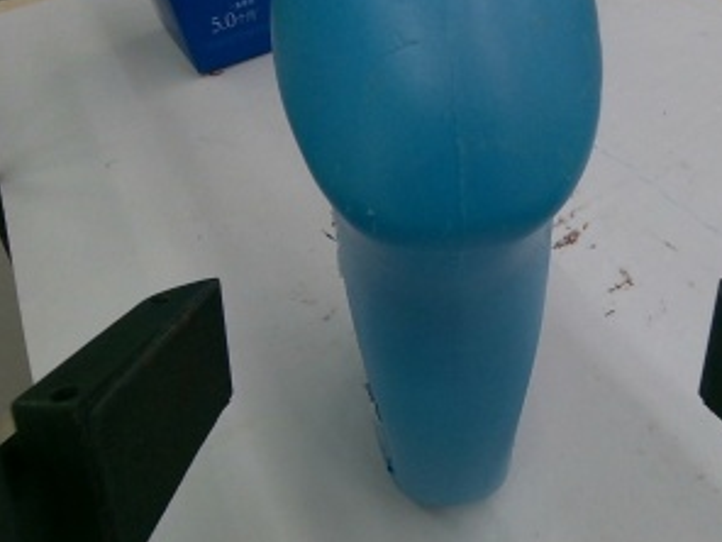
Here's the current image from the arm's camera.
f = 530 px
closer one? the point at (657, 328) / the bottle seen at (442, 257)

the bottle seen at (442, 257)

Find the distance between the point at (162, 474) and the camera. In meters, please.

~0.075 m

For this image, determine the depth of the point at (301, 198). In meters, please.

~0.294 m

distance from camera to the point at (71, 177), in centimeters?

~33.1 cm

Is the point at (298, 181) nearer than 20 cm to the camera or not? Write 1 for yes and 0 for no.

0

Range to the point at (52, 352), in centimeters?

~25.1 cm

